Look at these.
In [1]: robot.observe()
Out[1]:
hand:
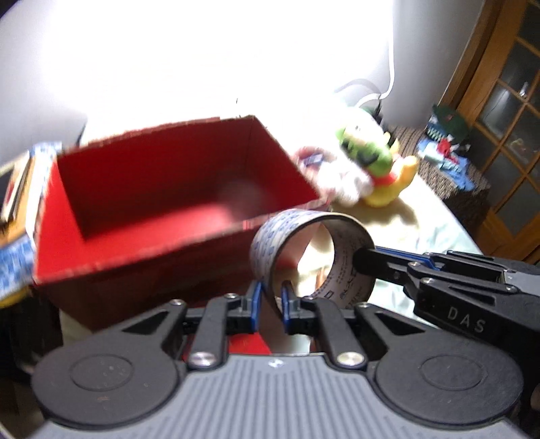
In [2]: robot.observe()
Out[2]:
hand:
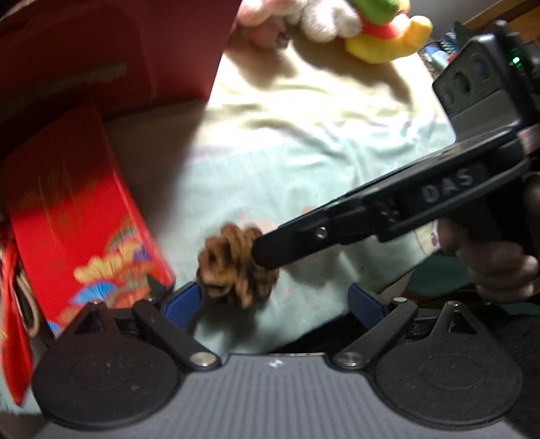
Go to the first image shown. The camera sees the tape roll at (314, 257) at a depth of 36.4 centimeters.
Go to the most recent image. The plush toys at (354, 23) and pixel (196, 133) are 22.1 centimeters apart.
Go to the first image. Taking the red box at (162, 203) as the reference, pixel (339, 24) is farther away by 29.7 centimeters.
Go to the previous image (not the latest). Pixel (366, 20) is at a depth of 66.7 centimeters.
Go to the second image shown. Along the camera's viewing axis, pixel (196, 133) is 18.6 centimeters out.
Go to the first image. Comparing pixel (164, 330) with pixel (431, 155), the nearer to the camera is pixel (164, 330).
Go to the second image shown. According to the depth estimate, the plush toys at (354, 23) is 20.8 centimeters from the camera.
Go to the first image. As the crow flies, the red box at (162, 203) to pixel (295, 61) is 67.1 centimeters.
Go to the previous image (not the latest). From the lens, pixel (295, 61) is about 71.5 centimeters away.
